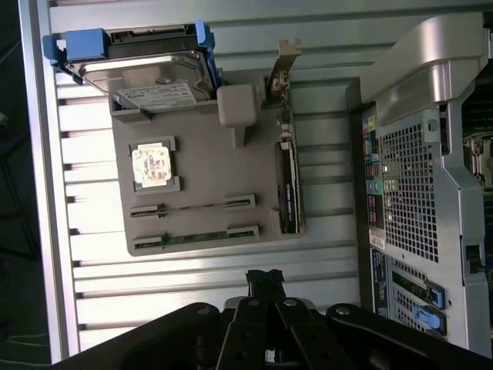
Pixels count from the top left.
Input: Estimate the distance between the camera and the processor chip at (x=151, y=162). Measure in cm.
Output: 34.9 cm.
Input: To grasp the processor chip at (x=151, y=162), what opening width is needed? Measure in cm.
Output: 4.5 cm.
